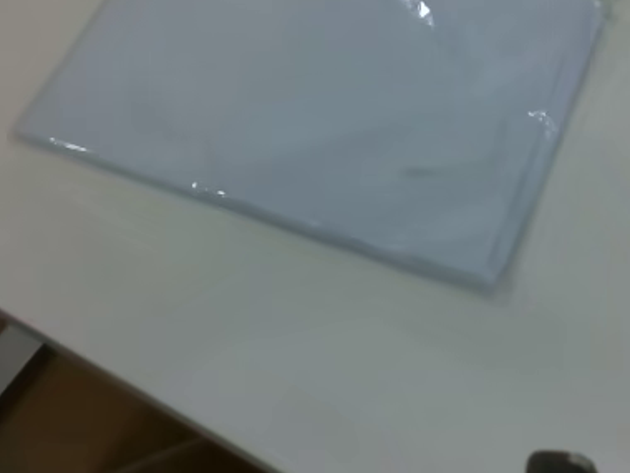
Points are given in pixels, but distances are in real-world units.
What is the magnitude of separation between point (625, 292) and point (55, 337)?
31.4 centimetres

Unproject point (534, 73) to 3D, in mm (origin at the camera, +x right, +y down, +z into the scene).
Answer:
(137, -101, 623)

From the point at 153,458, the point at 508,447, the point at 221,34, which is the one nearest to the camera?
the point at 508,447

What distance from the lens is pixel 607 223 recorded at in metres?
0.568

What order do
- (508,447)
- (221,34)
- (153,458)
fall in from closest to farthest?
1. (508,447)
2. (221,34)
3. (153,458)

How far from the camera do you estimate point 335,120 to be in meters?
0.621

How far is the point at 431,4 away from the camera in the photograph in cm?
65.8

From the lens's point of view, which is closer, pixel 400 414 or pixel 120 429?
pixel 400 414

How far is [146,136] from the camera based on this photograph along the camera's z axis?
629 millimetres

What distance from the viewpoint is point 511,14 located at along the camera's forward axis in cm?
64.8

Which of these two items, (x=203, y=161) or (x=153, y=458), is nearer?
(x=203, y=161)

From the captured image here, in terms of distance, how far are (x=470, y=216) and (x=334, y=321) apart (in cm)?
10.1

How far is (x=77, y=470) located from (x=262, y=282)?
2.902 ft

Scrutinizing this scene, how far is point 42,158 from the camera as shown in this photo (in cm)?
62.7

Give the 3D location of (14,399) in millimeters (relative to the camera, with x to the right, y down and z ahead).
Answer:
(-413, 225, 1422)

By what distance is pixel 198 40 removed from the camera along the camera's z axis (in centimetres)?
66.3

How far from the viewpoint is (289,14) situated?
0.666m

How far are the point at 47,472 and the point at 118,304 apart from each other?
873mm

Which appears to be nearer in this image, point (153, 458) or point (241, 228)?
point (241, 228)

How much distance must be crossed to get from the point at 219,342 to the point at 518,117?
0.226 metres

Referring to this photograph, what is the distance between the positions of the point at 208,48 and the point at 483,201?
209 millimetres

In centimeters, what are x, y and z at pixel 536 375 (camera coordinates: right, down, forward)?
(11.7, 7.4, 52.7)

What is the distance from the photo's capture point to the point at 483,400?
1.716ft
